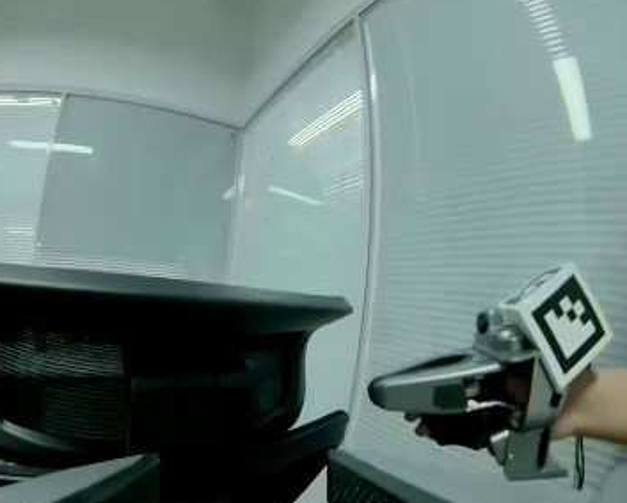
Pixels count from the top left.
- Check whether the distance from the camera to the point at (233,137) is below 0.9 m.
- Nope
- The point at (315,148) — depth?
- 1.30 m
- Estimate how far the point at (233,137) lies from the point at (315,148) in the physical scene.
- 1.00 m
- Give me the direct distance from the point at (285,288) to the point at (309,240).
- 0.26 m
